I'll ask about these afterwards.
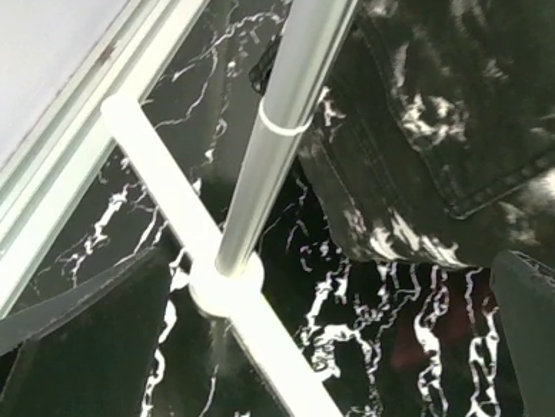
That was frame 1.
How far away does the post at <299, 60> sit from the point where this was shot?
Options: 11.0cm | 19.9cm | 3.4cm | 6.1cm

19.9cm

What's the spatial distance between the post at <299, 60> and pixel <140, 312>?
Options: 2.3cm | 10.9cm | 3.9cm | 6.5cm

10.9cm

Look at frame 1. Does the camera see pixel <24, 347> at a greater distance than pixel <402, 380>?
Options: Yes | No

No

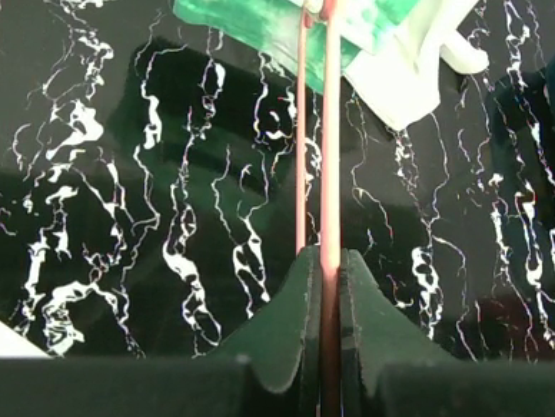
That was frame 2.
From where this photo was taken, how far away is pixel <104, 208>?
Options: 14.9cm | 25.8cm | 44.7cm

44.7cm

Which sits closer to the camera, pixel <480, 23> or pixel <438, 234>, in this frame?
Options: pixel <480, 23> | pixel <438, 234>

pixel <438, 234>

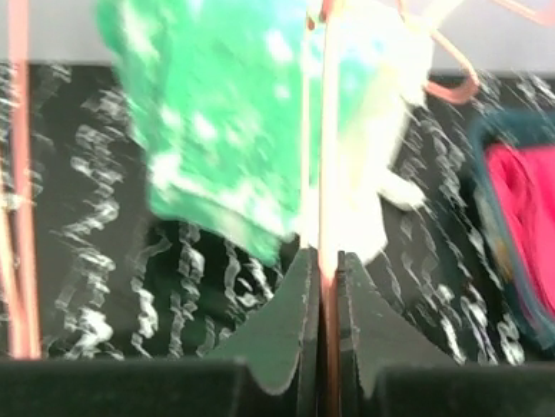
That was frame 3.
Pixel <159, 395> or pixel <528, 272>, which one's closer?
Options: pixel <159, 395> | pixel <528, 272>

pixel <159, 395>

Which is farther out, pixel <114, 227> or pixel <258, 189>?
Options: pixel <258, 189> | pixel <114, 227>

pixel <114, 227>

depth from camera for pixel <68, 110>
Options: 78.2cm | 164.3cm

78.2cm

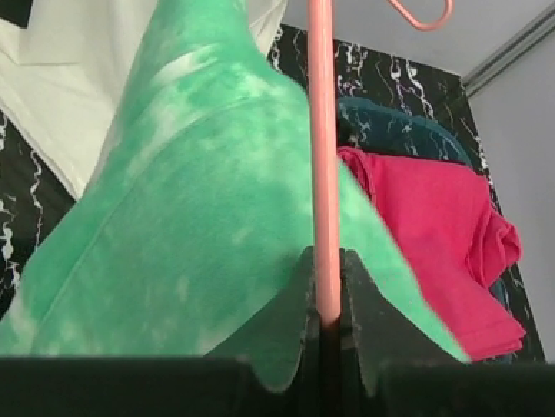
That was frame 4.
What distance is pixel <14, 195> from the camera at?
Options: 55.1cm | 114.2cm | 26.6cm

55.1cm

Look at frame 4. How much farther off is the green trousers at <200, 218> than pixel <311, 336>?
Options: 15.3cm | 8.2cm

8.2cm

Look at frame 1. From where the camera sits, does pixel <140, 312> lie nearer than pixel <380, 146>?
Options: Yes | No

Yes

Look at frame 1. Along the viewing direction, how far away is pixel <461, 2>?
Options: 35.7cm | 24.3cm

24.3cm

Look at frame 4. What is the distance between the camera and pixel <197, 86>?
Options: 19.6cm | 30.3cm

19.6cm

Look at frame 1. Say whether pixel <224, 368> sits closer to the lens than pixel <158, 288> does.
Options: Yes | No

No

